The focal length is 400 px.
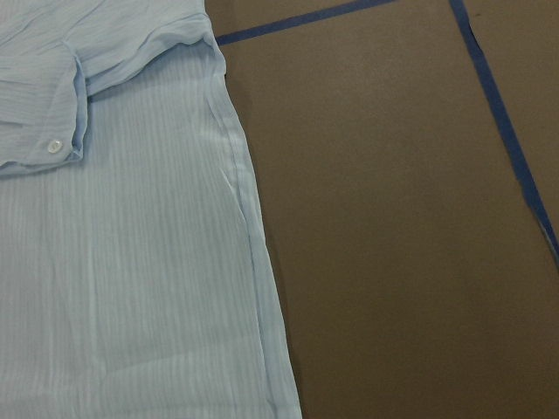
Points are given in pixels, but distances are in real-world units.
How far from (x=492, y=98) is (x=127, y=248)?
0.284 meters

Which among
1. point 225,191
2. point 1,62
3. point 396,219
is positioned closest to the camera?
point 396,219

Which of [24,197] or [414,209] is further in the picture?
[24,197]

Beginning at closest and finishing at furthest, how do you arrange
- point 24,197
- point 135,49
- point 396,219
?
point 396,219, point 24,197, point 135,49

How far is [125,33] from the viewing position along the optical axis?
35.9 centimetres

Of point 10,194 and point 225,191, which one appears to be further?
point 10,194

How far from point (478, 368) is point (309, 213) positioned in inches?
5.51

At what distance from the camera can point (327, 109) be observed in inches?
12.07

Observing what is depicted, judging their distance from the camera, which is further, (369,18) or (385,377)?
(369,18)

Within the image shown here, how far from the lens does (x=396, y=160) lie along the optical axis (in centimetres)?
28.5

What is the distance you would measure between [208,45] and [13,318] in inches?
10.13

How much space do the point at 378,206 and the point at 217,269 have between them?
0.119m

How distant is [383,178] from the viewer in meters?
0.283

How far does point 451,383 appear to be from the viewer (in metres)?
0.237

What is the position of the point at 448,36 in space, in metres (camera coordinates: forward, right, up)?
(0.309, 0.129, 0.132)

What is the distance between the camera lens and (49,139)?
1.095 feet

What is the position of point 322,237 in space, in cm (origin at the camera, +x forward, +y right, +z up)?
(27.6, 2.9, -2.0)

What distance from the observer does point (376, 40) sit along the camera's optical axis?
12.55 inches

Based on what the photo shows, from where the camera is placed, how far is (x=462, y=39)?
1.006 feet

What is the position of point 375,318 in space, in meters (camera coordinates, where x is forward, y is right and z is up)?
(0.255, 0.060, -0.069)

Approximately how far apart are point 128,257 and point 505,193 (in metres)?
0.264

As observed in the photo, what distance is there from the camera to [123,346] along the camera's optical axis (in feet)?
0.897

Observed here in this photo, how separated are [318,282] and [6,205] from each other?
256 millimetres
